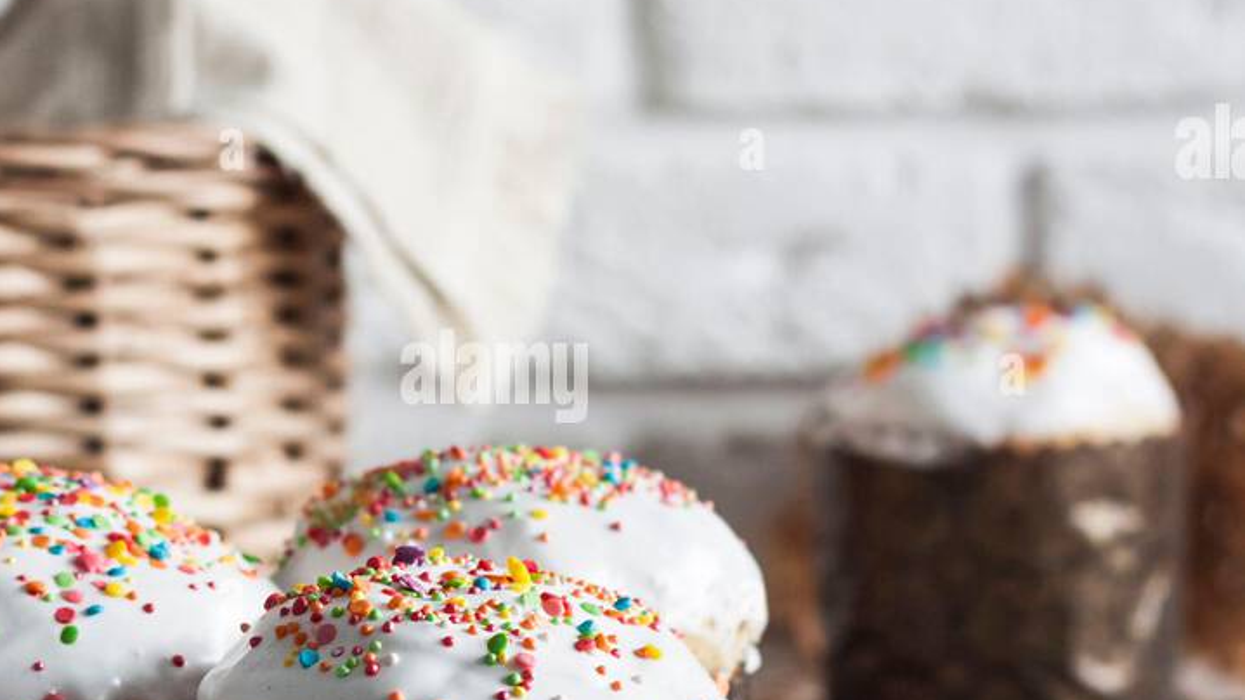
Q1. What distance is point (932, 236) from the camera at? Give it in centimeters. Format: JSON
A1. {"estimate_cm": 124.8}

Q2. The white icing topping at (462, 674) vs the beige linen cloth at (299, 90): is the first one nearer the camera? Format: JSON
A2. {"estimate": true}

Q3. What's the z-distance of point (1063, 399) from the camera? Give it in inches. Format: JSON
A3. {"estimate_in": 40.4}

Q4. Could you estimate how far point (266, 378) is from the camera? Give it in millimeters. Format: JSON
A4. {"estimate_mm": 980}

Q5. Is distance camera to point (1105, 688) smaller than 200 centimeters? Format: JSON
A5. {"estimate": true}

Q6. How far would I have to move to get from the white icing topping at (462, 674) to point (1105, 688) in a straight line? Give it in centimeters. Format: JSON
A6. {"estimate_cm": 40.1}

